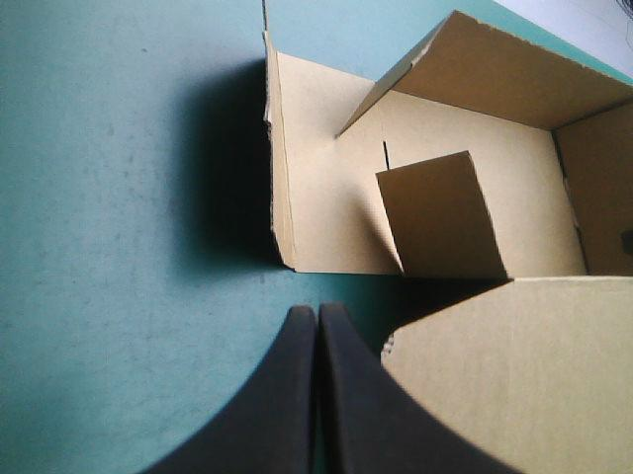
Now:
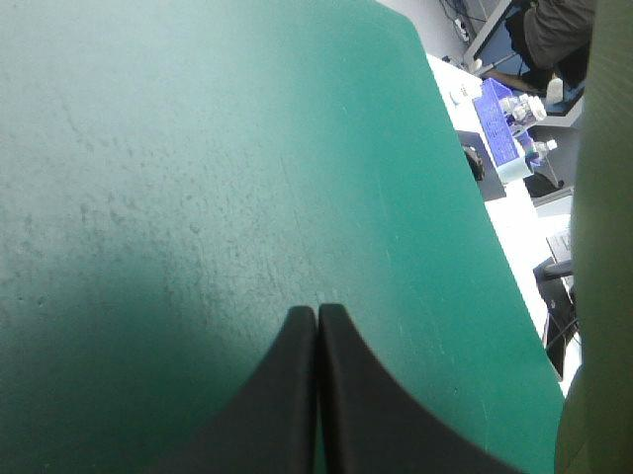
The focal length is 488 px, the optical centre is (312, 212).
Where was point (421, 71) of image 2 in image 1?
out of view
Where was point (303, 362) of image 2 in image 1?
on the gripper
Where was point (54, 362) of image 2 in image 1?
[390, 320]
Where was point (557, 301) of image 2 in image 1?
out of view
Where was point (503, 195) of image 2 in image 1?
out of view
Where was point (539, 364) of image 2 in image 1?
out of view
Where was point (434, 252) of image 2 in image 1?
out of view
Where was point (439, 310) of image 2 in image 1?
out of view
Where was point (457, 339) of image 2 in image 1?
out of view
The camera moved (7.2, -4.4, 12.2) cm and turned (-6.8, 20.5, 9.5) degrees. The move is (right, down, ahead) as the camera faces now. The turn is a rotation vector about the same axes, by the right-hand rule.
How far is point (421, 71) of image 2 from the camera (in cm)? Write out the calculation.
Same point in image 1: out of view, so can't triangulate
Estimated depth: about 89.3 cm
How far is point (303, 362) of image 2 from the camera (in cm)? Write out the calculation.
Same point in image 1: it moves with the camera, so can't triangulate
Estimated depth: about 8.8 cm
